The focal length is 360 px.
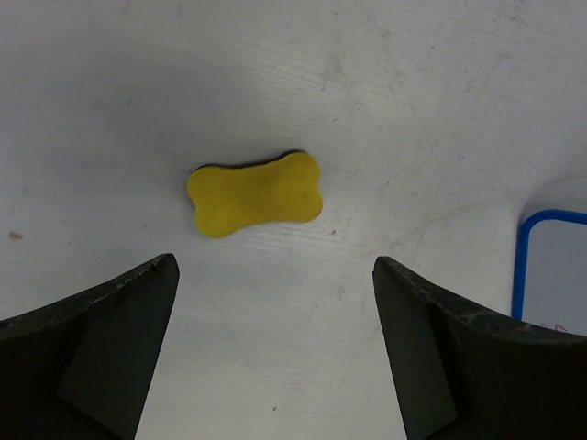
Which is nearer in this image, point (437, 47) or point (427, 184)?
point (437, 47)

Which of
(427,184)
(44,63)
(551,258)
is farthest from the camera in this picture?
(551,258)

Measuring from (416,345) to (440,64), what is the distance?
17.2cm

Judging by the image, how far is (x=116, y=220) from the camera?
0.682 ft

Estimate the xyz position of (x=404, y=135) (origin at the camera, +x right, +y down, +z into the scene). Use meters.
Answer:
(0.071, -0.053, 0.216)

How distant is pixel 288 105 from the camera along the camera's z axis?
20.0 cm

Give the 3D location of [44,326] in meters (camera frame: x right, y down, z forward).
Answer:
(-0.050, 0.021, 0.073)

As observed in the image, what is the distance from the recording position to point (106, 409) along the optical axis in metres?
0.093

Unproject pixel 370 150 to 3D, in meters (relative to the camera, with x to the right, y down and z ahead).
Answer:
(0.050, -0.044, 0.216)

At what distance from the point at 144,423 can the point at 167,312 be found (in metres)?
0.180

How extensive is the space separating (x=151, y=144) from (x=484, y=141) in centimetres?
20.1

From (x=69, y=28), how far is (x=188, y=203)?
10.3 cm

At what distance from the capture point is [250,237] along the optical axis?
0.735ft

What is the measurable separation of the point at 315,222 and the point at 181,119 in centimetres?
9.9

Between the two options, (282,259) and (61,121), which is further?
(282,259)

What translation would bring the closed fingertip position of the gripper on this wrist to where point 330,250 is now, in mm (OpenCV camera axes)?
(34, 1, 86)

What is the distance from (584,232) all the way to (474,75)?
0.153 meters

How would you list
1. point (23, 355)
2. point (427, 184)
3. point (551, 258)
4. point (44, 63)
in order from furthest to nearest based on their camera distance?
point (551, 258)
point (427, 184)
point (44, 63)
point (23, 355)

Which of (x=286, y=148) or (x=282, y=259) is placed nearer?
(x=286, y=148)

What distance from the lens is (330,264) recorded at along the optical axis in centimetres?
23.9

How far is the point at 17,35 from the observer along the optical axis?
0.170m

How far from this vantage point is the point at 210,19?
0.589ft

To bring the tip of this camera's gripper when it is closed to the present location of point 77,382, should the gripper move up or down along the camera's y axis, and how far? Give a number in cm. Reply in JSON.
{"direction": "down", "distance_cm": 1.9}

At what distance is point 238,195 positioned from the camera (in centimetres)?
19.6

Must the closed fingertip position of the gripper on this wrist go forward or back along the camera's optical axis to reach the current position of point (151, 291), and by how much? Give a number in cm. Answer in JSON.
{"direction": "back", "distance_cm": 2.8}

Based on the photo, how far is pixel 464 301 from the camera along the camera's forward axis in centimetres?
9.4

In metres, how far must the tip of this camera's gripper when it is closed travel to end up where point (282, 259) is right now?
0.083
